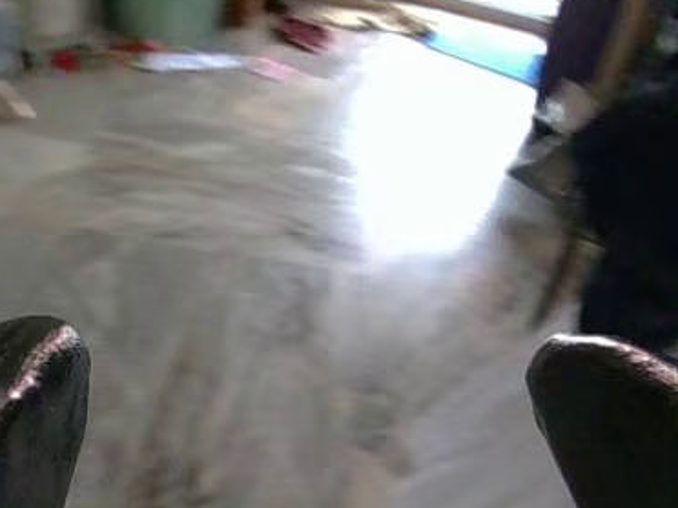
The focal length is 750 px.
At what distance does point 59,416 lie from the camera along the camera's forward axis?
8.4 cm

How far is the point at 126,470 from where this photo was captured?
0.996 meters

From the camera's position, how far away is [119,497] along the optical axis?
0.958 m

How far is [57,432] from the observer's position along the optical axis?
0.084 metres

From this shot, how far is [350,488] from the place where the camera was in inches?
41.47

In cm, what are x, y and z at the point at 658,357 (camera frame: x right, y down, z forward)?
(3.7, 1.2, 8.8)

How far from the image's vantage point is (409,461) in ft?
3.667

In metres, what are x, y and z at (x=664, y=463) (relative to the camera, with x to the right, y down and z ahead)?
(0.033, 0.022, 0.077)

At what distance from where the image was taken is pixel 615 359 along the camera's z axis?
89 millimetres

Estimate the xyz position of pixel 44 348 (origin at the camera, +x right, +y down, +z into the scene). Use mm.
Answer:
(-35, 11, 84)

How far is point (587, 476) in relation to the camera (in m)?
0.092

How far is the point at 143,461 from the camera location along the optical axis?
101.4 cm
